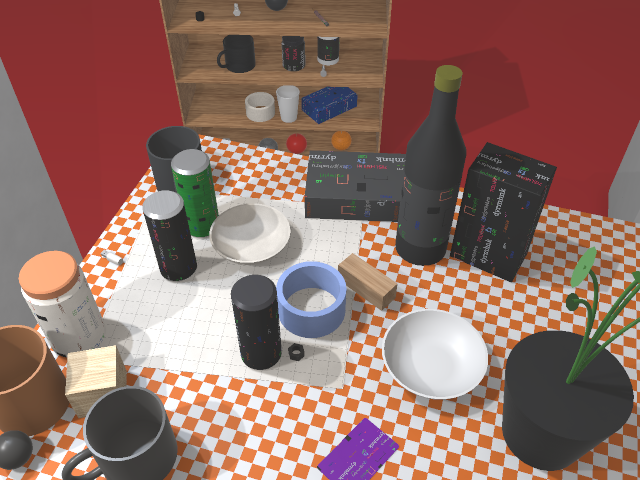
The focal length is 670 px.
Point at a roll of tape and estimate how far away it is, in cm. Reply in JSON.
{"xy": [311, 280], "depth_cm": 92.7}
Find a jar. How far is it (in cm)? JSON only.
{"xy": [62, 302], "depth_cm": 77.9}
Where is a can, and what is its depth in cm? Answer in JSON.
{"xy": [196, 190], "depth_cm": 92.9}
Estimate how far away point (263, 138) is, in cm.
231.5
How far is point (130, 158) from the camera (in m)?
2.255
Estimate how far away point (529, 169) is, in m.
0.851
